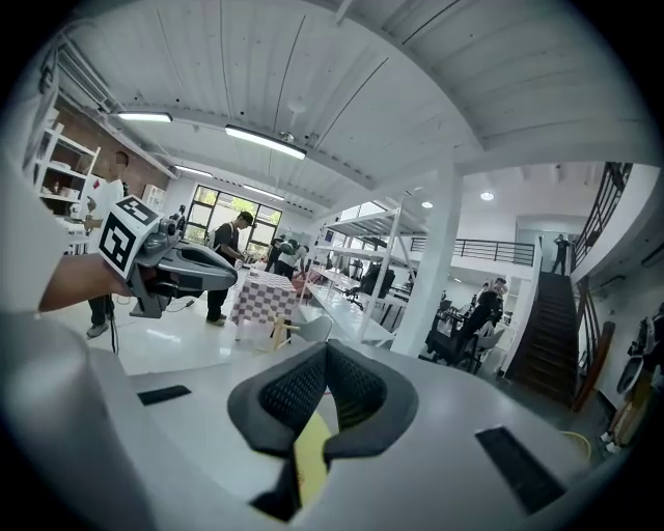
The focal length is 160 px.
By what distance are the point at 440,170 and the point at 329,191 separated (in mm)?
2677

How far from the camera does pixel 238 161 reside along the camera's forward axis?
294.8cm

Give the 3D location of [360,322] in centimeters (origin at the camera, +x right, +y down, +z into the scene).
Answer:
(38.5, 76.6, 191.1)

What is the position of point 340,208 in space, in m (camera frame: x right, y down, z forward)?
(0.271, -1.376, 3.929)

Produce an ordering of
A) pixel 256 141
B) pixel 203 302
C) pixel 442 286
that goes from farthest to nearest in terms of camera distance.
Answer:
pixel 203 302 > pixel 256 141 > pixel 442 286

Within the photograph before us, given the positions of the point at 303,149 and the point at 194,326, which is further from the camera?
the point at 303,149

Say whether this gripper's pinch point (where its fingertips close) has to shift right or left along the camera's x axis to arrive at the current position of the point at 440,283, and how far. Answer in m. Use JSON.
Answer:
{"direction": "right", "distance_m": 1.086}

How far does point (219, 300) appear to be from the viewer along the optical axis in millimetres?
1676

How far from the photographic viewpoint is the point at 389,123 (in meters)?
1.35

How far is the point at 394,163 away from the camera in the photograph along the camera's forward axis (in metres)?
2.02

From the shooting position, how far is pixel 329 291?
2.91 meters

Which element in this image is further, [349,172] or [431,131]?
[349,172]

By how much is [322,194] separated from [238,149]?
2250 millimetres

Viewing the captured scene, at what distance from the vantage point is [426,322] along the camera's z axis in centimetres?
135.3

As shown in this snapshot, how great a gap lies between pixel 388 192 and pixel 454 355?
8.167 ft

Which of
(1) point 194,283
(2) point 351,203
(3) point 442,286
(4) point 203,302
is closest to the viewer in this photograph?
(1) point 194,283

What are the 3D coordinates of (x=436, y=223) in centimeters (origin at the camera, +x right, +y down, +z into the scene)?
(108.3, -39.6, 140.5)

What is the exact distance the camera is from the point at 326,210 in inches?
182.39

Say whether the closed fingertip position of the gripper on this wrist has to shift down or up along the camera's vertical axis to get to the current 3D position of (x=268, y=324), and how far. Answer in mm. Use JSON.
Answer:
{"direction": "down", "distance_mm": 692}

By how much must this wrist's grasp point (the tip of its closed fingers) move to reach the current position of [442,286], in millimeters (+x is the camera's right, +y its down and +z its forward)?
(1132, 195, 1265)

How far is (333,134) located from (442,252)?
6.507ft

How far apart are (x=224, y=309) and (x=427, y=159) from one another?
365.4cm

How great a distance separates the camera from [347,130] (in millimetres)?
1637

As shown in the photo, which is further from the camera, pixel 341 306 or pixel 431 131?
pixel 341 306

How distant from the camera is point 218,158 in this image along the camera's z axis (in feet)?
9.34

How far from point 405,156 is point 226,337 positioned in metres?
3.28

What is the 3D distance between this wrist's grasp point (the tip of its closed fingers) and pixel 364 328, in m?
1.40
